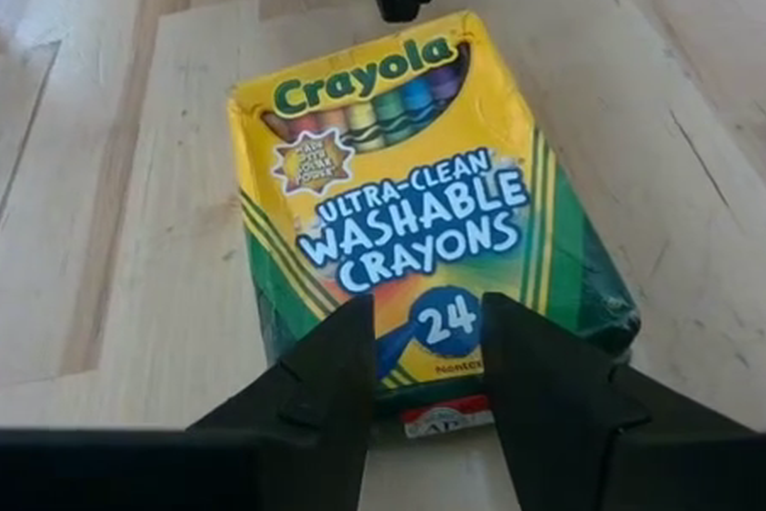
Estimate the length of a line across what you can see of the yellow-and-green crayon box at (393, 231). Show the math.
Actual size ≈ 7.4 cm
Opposite edges: (253, 277), (565, 175)
Size in the image = √((565 − 253)² + (277 − 175)²) = 328 px
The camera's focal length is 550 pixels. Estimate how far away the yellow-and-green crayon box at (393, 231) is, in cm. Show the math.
Depth = focal length × actual size / size in the image = 550 × 7.4 / 328 = 12.4 cm
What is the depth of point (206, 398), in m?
0.132
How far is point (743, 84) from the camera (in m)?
0.163
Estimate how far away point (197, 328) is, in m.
0.143
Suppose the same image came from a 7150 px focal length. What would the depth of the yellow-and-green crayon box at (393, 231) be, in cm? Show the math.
Depth = focal length × actual size / size in the image = 7150 × 7.4 / 328 = 161.3 cm
